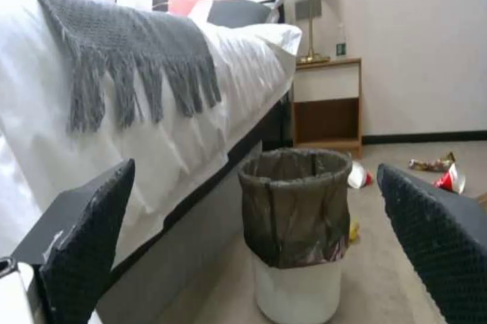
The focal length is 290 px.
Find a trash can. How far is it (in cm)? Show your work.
Location: (293, 205)
Edges: (244, 237), (347, 239)
Apparent size = sqrt((347 - 244)**2 + (239 - 237)**2) = 103 px
True size ~ 20.9 cm
Distance from the camera = focal length * true size / apparent size = 290 * 20.9 / 103 = 58.8 cm
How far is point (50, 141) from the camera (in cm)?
31.6
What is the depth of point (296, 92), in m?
1.667
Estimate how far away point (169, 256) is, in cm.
72.1
